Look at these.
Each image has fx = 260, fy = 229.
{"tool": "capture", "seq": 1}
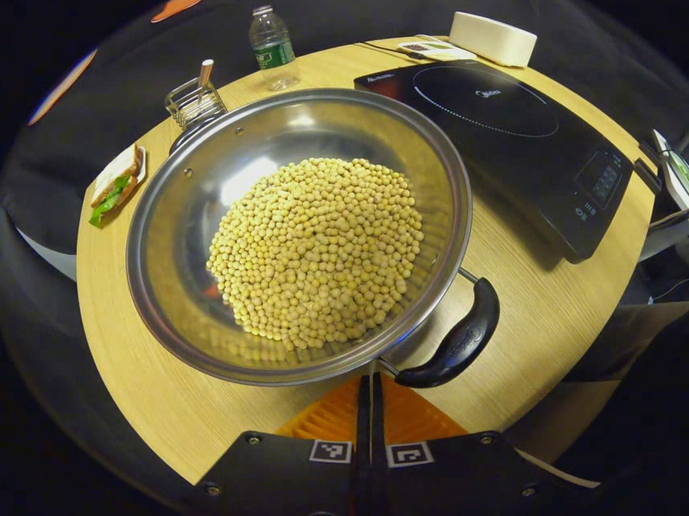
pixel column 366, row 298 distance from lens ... 17.1 cm.
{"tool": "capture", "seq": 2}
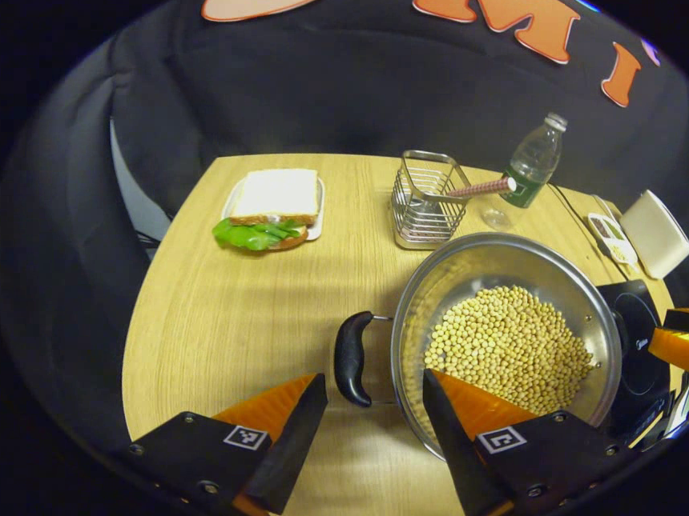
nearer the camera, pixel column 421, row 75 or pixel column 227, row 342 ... Pixel column 227, row 342.
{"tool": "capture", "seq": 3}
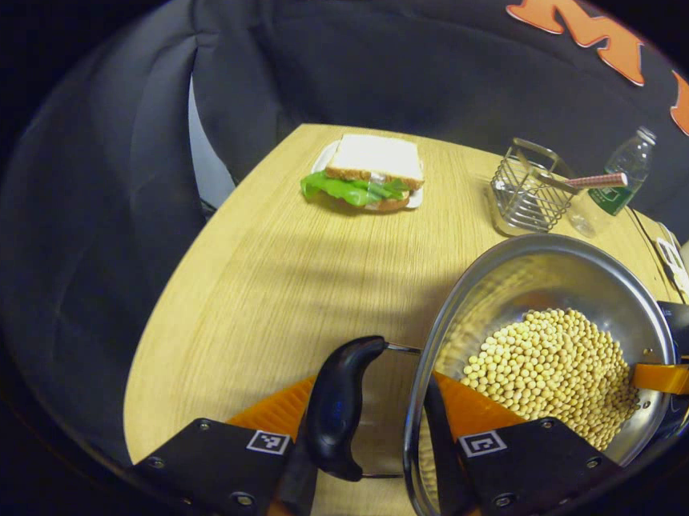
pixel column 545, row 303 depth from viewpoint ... 17.4 cm.
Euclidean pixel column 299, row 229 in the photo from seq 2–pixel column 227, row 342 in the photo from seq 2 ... 16.3 cm.
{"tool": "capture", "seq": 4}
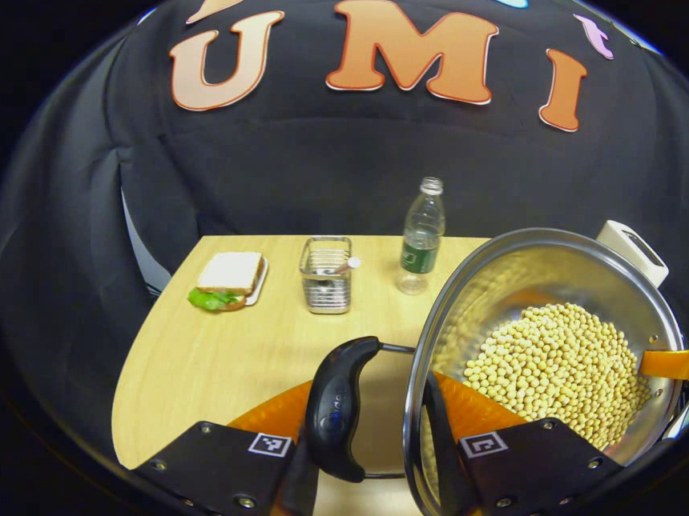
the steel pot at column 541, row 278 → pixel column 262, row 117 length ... 53.8 cm.
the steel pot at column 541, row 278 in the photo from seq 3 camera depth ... 16.4 cm.
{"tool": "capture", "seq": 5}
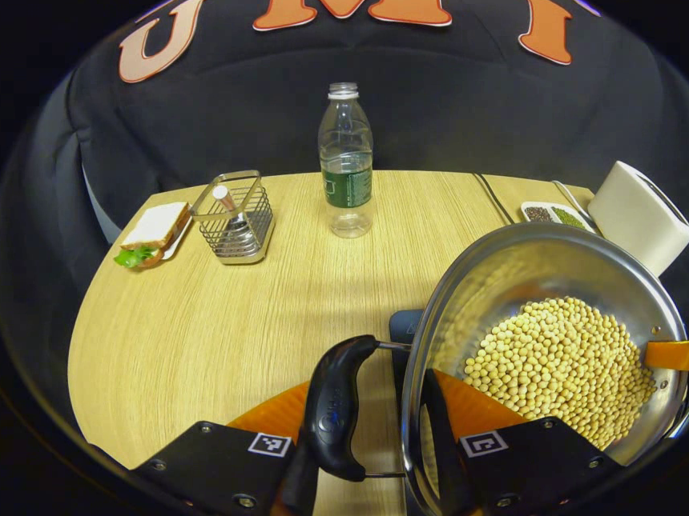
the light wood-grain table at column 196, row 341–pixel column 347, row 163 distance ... 26.4 cm.
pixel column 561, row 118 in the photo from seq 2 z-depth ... 19.2 cm.
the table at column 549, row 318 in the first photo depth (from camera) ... 16.2 cm.
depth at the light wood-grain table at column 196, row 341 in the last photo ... 22.9 cm.
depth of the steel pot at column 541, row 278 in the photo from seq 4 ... 17.1 cm.
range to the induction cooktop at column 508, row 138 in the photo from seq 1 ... 17.6 cm.
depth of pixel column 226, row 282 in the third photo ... 23.1 cm.
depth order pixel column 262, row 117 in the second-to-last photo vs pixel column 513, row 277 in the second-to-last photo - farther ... Pixel column 262, row 117 in the second-to-last photo.
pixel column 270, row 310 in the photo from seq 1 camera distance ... 17.8 cm.
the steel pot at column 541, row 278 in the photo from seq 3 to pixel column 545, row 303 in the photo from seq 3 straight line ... 3.6 cm.
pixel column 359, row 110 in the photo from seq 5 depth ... 21.5 cm.
